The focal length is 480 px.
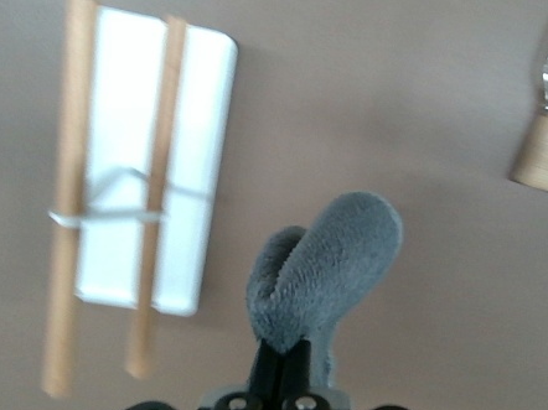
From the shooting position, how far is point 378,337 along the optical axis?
17.92 inches

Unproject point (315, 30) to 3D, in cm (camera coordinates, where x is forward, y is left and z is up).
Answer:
(37.6, -3.3, 13.8)

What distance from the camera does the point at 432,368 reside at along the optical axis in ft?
1.529

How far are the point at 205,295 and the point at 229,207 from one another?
8.6cm

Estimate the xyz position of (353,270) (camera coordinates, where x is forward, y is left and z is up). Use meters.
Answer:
(0.157, -0.026, -0.022)

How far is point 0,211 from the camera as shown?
415 mm

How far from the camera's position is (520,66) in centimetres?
38.5

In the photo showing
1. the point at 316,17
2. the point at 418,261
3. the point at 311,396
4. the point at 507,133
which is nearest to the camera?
the point at 311,396

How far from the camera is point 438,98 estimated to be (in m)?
0.392

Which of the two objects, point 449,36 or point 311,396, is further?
point 449,36

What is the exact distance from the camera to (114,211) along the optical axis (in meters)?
0.306

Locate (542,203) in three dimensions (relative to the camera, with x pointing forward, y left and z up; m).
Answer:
(0.420, -0.246, 0.001)

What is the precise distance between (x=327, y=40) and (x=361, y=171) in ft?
0.365

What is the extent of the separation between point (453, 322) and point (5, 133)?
1.394 feet

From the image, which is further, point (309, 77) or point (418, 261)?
point (418, 261)

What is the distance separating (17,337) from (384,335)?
335 millimetres

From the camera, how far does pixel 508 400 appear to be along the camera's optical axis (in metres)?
0.479

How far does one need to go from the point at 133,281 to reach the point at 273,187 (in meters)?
0.146

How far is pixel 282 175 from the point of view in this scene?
40.9cm

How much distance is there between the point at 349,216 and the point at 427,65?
0.262 m

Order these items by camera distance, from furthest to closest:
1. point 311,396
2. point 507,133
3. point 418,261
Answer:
point 418,261 > point 507,133 > point 311,396

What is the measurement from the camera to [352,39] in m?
0.378
